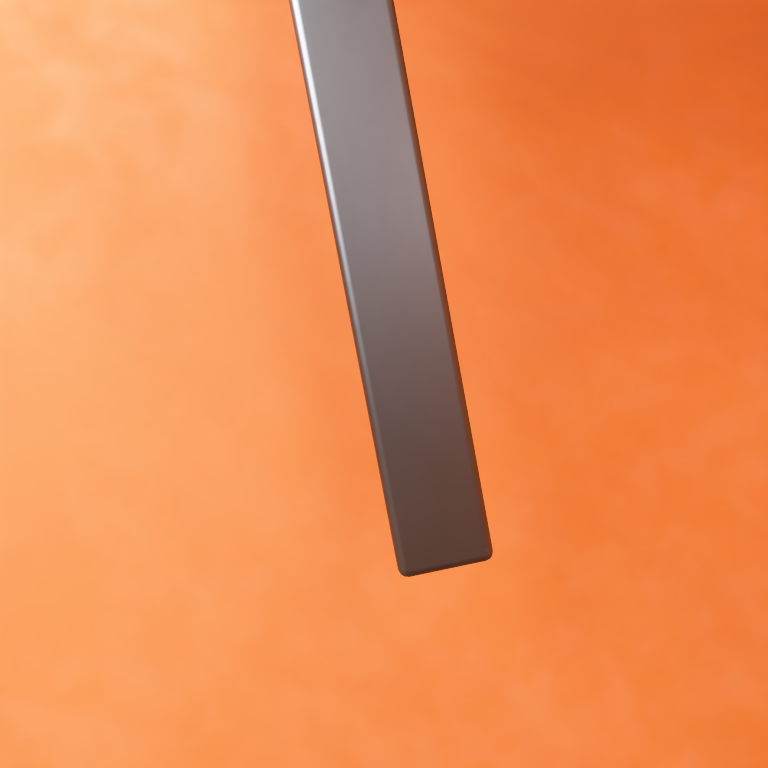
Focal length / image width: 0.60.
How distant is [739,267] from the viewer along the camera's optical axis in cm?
31.9

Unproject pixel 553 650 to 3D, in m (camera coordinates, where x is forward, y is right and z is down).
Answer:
(0.324, 0.116, 0.182)

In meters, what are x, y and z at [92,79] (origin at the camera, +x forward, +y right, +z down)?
(0.293, -0.180, -0.188)

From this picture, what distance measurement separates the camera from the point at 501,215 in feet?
1.014

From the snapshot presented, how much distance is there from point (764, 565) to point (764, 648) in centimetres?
5.9

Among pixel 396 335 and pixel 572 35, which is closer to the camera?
pixel 396 335

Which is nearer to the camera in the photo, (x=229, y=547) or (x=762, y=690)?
(x=229, y=547)

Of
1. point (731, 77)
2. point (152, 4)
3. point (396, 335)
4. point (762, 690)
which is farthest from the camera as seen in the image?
point (762, 690)

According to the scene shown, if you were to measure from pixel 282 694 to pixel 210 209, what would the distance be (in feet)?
1.052

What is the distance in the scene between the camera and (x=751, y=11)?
311 millimetres

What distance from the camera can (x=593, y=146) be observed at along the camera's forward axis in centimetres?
31.0

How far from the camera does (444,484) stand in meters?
0.142

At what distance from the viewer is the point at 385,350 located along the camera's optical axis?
0.139 m

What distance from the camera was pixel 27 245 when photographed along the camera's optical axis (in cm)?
29.5

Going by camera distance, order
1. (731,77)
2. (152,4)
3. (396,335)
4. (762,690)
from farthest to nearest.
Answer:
1. (762,690)
2. (731,77)
3. (152,4)
4. (396,335)

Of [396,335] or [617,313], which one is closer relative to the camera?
[396,335]

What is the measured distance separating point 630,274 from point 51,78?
1.269 ft

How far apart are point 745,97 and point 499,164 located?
17.1 cm

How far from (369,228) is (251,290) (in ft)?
0.606

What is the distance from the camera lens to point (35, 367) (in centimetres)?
29.8

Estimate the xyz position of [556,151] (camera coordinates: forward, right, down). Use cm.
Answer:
(30.9, 11.3, -15.2)

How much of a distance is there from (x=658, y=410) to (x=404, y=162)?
269 millimetres

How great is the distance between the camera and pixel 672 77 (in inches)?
12.23
